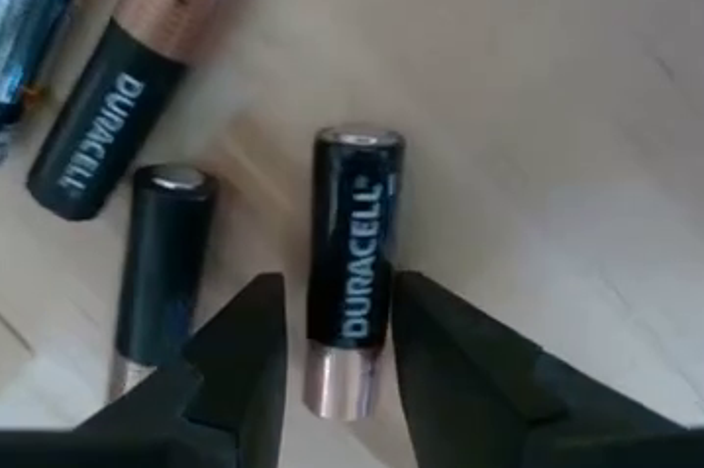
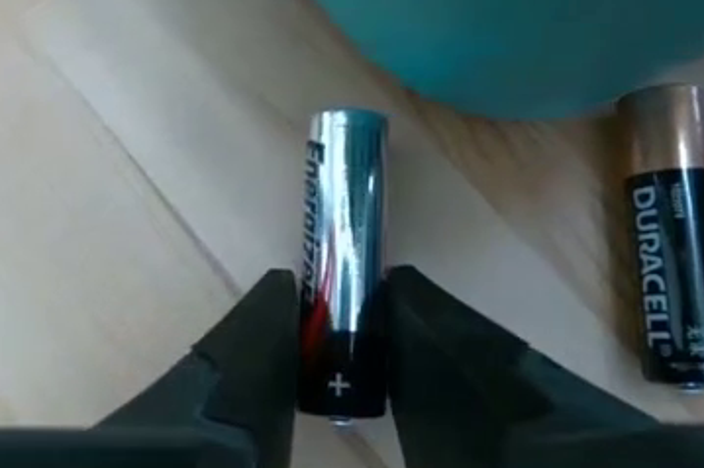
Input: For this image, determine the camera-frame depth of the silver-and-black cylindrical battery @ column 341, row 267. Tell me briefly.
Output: Looks like 9.0 centimetres.
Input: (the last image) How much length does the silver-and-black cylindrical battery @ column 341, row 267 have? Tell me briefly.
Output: It's 4.4 centimetres long.
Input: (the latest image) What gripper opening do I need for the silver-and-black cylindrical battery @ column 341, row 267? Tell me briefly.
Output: It measures about 1.1 centimetres.
